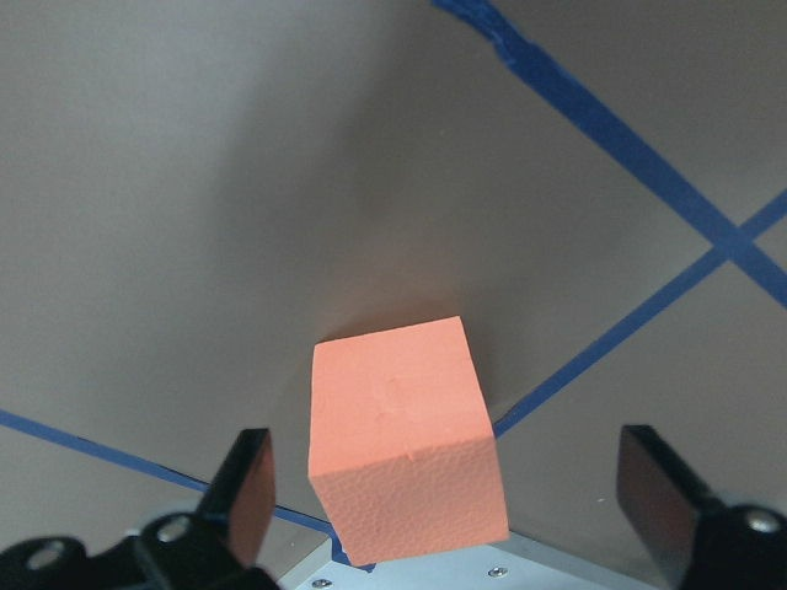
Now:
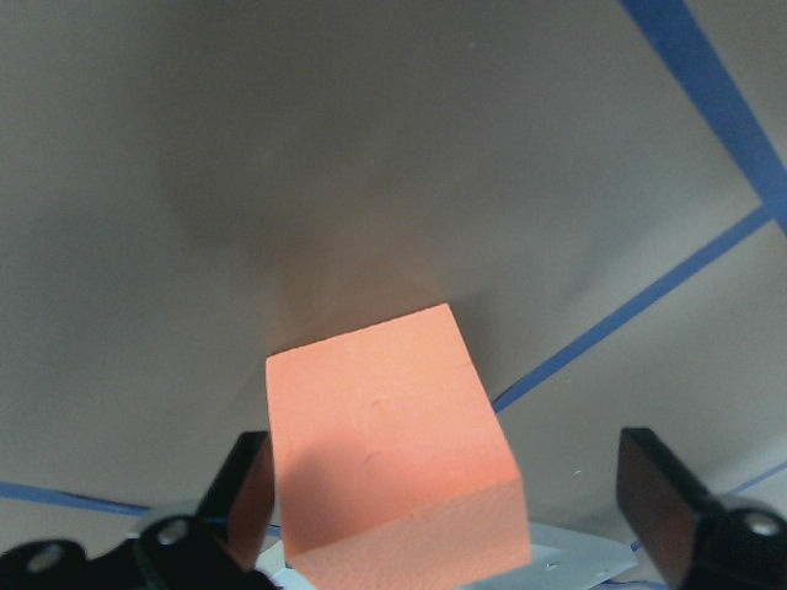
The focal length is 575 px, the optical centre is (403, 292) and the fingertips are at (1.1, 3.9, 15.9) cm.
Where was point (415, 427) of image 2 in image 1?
[419, 398]
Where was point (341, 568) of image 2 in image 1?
[350, 498]
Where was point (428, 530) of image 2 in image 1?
[420, 474]
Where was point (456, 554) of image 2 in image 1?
[443, 511]
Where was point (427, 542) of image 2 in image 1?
[419, 488]
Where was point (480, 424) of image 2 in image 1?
[469, 399]
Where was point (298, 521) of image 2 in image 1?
[323, 453]
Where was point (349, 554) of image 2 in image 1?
[357, 484]
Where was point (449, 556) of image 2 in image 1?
[437, 510]
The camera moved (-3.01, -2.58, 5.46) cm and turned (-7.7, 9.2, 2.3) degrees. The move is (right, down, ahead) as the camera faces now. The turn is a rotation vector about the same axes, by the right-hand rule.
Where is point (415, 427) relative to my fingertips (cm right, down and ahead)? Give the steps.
In image 1: (419, 398)
Lens distortion: small
With the camera's turn undone = (419, 398) rotated by (7.7, -9.2, -2.3) degrees = (329, 321)
Shift in y = 321 - 427 = -106 px
Pixels from centre = 321 - 292 = 29 px
Depth = (focal length * move down - pixels from centre * move ahead) / shift = (575 * (-2.58) - 29 * 5.46) / (-106) = (-1483.5 - 158.34) / (-106) = -1641.84 / (-106) = 15.5 cm
Right of the camera = (x - centre x) * depth / focal length = (415 - 403) * 15.5 / 575 = 0.3 cm
Down from the camera = (y - centre y) * depth / focal length = (427 - 292) * 15.5 / 575 = 3.6 cm
Offset = (right, down, depth) - fingertips = (0.3, 3.6, 15.5) - (1.1, 3.9, 15.9) = (-0.8, -0.3, -0.4) cm
Is that point where the fingertips would close? yes
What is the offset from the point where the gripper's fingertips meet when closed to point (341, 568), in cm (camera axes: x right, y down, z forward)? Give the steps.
In image 1: (350, 498)
Lens distortion: small
With the camera's turn undone = (350, 498) rotated by (7.7, -9.2, -2.3) degrees = (265, 422)
Shift in y = 422 - 568 = -146 px
Pixels from centre = 422 - 292 = 130 px
Depth = (focal length * move down - pixels from centre * move ahead) / shift = (575 * (-2.58) - 130 * 5.46) / (-146) = (-1483.5 - 709.8) / (-146) = -2193.3 / (-146) = 15.0 cm
Right of the camera = (x - centre x) * depth / focal length = (341 - 403) * 15.0 / 575 = -1.6 cm
Down from the camera = (y - centre y) * depth / focal length = (568 - 292) * 15.0 / 575 = 7.2 cm
Offset = (right, down, depth) - fingertips = (-1.6, 7.2, 15.0) - (1.1, 3.9, 15.9) = (-2.7, 3.3, -0.9) cm
Is that point where the fingertips would close? no
